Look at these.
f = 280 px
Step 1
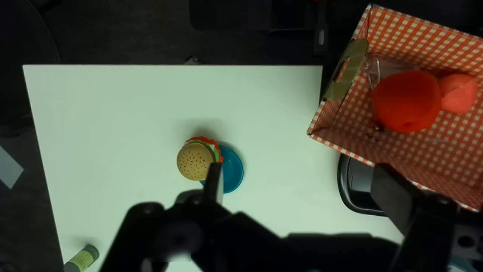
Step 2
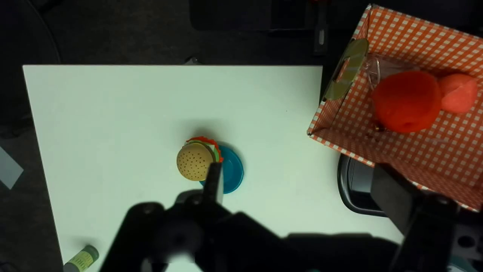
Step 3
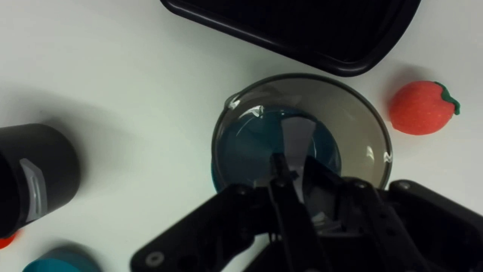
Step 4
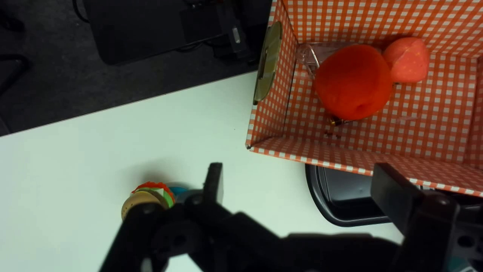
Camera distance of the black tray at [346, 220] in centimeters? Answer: roughly 38.5 centimetres
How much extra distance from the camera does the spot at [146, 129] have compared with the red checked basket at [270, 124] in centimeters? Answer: roughly 11.5 centimetres
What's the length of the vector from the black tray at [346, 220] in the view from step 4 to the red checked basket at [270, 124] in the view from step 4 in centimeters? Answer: roughly 18.3 centimetres
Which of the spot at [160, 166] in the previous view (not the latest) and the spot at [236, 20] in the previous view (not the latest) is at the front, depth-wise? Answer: the spot at [236, 20] in the previous view (not the latest)
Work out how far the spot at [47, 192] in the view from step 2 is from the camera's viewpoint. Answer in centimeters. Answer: roughly 177.1 centimetres
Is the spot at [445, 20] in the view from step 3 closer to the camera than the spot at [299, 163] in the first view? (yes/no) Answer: yes
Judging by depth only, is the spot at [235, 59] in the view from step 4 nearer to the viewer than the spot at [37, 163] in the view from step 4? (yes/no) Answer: no
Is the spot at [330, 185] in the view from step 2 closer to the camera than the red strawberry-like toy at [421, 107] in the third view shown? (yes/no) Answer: no
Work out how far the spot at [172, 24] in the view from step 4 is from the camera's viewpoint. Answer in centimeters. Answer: roughly 36.8 centimetres
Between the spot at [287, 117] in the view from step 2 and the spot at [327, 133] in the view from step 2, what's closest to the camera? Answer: the spot at [327, 133] in the view from step 2
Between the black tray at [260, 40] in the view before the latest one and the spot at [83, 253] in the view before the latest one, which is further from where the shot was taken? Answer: the spot at [83, 253] in the view before the latest one
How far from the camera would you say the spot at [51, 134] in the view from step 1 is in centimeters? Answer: roughly 62.1 centimetres
